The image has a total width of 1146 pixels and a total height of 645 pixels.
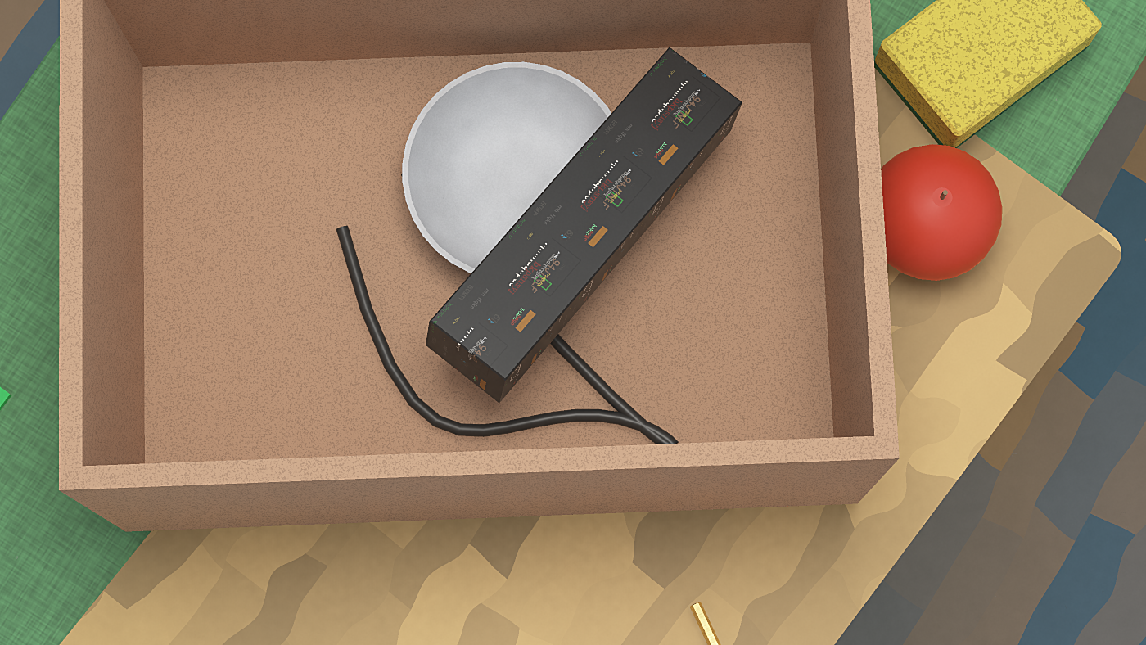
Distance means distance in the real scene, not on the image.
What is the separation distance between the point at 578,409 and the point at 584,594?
0.096 metres

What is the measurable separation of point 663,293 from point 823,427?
0.360ft

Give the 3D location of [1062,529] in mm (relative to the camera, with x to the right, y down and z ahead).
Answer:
(400, 170, 2036)

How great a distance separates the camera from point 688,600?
1.282 m

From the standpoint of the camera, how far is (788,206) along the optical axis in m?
1.319

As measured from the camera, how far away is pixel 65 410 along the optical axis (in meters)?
1.129

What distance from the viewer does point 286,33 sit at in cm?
128.6

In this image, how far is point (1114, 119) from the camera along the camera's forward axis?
6.898 feet

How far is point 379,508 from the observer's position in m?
1.235

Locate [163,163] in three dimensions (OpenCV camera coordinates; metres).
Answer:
(-0.218, -0.085, 1.324)

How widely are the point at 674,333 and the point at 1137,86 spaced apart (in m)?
0.931

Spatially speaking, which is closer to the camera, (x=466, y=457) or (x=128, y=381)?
(x=466, y=457)

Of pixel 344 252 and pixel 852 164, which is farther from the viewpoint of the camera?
pixel 344 252

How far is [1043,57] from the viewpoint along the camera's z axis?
4.262 ft

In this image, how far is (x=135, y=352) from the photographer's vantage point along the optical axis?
1.277 metres

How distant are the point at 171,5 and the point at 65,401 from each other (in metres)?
0.223

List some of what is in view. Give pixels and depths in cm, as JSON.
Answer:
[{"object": "box", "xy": [582, 225], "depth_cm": 123.3}, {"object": "bowl", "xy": [492, 152], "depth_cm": 132.1}]
